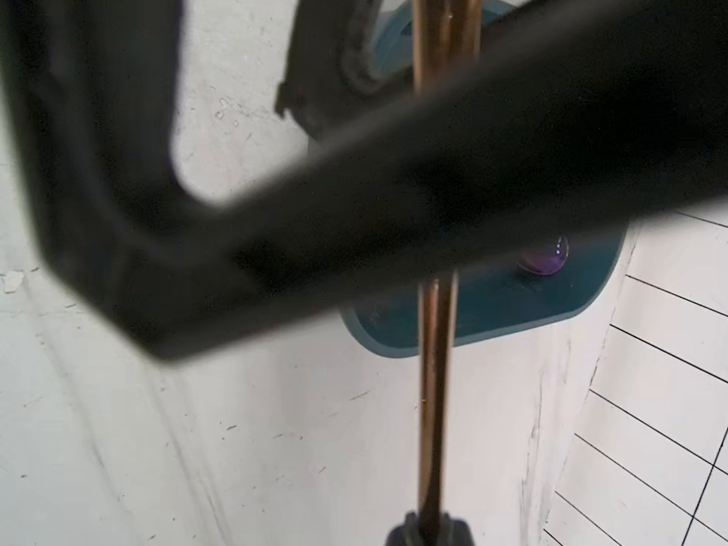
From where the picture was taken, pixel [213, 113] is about 24 centimetres away.
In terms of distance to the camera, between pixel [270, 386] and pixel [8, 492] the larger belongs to pixel [270, 386].
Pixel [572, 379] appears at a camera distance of 52 centimetres.
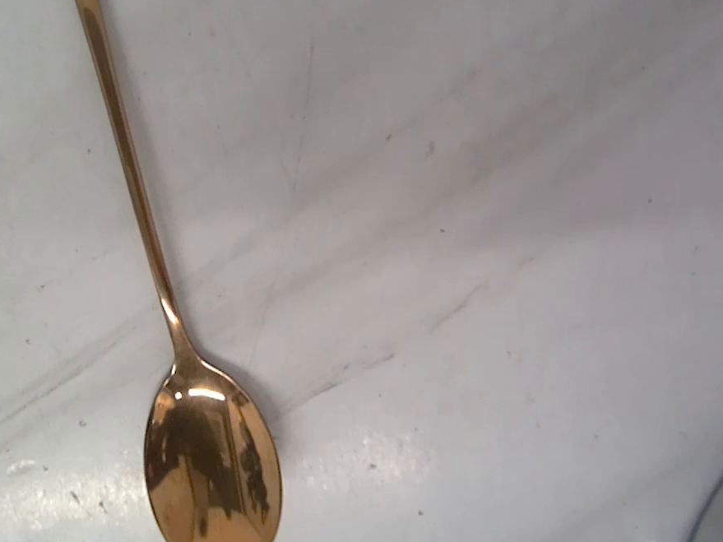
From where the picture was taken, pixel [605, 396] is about 18 centimetres away.
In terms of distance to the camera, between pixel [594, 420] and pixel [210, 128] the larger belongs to pixel [594, 420].
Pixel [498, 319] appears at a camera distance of 17 centimetres.
